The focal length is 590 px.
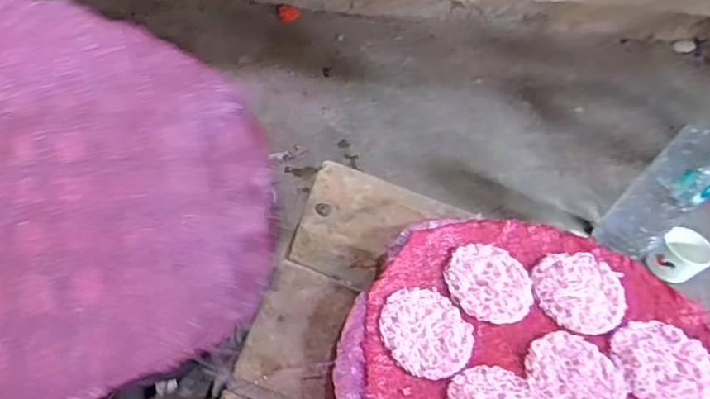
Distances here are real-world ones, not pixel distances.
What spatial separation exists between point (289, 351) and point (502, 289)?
0.686 feet

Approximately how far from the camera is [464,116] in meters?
1.34

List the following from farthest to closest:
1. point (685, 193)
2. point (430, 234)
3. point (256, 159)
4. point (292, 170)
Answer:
point (292, 170)
point (685, 193)
point (430, 234)
point (256, 159)

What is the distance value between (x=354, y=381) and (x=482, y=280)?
0.17 meters

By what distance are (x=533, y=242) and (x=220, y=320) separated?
0.36 metres

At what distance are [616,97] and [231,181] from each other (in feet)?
3.91

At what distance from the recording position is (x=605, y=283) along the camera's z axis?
2.012 ft

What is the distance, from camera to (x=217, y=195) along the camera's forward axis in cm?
44.8

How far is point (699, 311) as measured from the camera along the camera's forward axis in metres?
0.61

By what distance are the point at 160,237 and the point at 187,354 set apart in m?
0.09

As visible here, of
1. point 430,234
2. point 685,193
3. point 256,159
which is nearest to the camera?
point 256,159

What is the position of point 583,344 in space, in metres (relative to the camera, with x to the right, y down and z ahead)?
(0.196, 0.129, 0.570)

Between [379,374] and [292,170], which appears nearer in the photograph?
[379,374]

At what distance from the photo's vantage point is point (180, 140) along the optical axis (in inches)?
18.26

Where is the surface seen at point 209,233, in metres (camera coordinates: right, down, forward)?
(-0.110, 0.025, 0.427)

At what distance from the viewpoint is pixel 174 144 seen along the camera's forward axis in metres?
0.46

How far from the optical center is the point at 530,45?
1.54 m

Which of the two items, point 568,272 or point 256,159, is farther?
point 568,272

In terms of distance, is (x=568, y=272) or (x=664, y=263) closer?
(x=568, y=272)

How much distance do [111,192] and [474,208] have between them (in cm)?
79.9

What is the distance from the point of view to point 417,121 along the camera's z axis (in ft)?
4.08

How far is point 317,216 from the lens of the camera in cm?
60.2

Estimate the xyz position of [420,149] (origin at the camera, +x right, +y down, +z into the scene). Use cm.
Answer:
(11.5, -9.6, 119.1)
